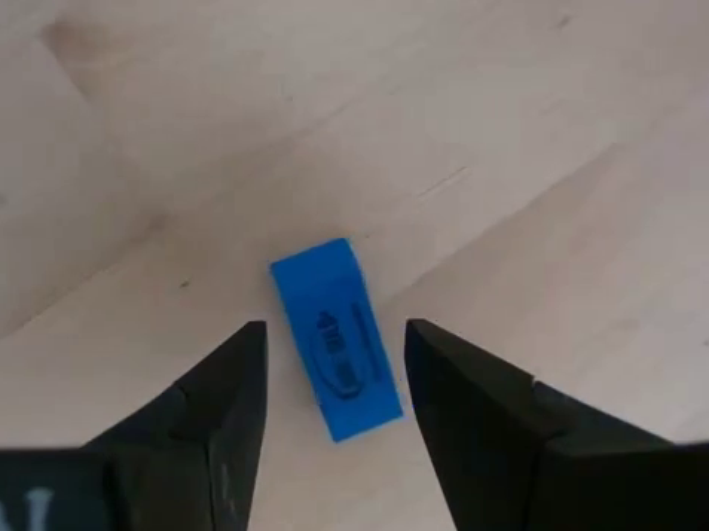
Q1. Give me the side offset to the small blue eraser located at (317, 275), measured from the fingertips.
A1. 5mm to the left

Q2. how far forward must the claw go to be level with the small blue eraser located at (317, 275)
A2. Roughly 11mm

